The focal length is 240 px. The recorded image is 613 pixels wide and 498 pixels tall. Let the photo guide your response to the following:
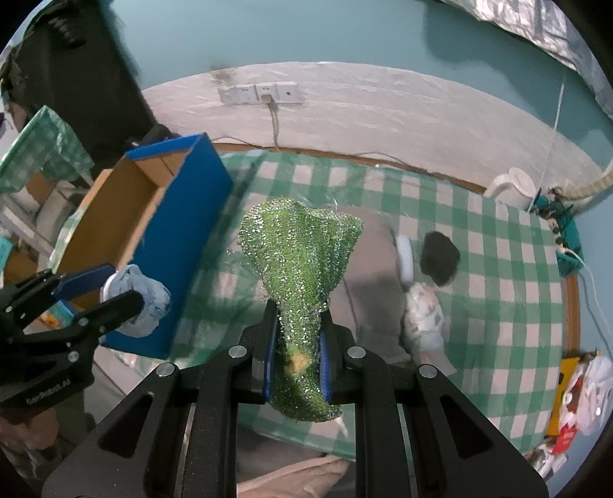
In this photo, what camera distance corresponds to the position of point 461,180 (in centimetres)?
72.6

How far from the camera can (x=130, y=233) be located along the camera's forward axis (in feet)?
1.278

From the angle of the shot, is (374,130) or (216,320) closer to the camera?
(216,320)

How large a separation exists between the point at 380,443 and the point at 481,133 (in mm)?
870

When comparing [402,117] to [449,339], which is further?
[402,117]

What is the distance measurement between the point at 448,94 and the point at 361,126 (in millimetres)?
332

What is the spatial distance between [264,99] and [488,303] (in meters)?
0.886

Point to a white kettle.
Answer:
(513, 188)

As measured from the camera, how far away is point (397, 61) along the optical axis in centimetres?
46.8

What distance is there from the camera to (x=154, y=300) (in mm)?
142

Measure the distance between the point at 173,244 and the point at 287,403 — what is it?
9.58 inches

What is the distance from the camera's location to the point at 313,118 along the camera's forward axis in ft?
2.521

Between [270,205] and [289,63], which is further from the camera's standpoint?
[289,63]

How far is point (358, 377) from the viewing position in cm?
7.0

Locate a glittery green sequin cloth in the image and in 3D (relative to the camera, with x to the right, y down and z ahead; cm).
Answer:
(303, 261), at (0.3, 0.6, 10.3)

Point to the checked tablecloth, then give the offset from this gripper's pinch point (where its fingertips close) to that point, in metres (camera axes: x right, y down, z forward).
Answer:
(479, 268), offset (0.270, -0.006, 0.143)

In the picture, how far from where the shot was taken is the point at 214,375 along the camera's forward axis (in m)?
0.065

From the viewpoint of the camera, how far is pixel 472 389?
195 mm

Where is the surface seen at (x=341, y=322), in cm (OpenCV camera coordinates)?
(4.6, 7.6, 23.3)

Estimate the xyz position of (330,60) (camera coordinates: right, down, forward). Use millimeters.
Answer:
(103, -565, 543)
